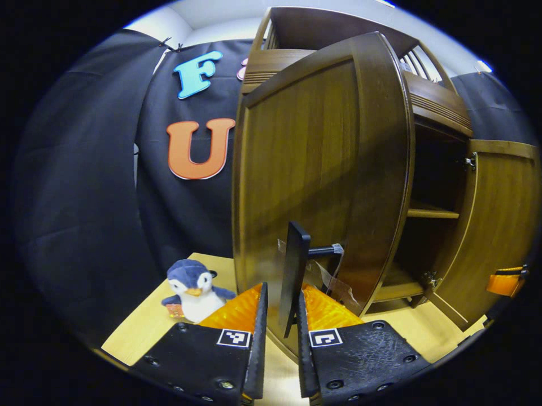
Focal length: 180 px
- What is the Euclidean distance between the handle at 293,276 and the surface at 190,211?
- 714 mm.
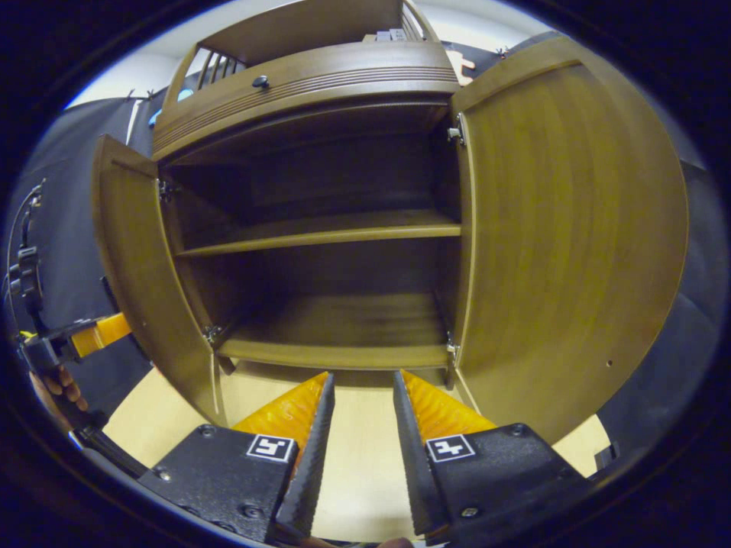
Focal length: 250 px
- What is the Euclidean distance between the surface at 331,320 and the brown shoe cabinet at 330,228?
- 331 mm.
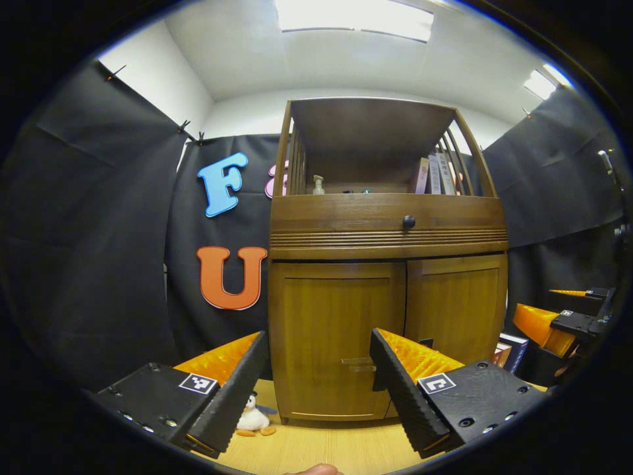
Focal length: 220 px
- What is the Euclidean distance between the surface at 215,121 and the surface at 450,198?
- 1956 mm.
